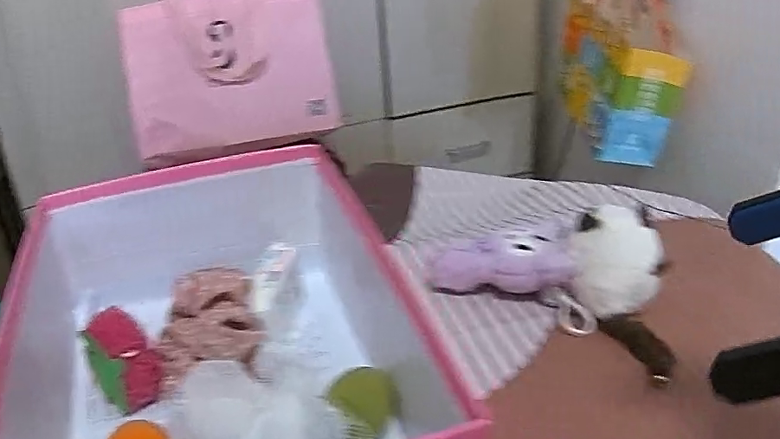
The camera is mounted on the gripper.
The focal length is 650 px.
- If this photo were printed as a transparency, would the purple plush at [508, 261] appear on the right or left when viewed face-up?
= right
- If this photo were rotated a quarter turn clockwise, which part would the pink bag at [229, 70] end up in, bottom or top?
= top
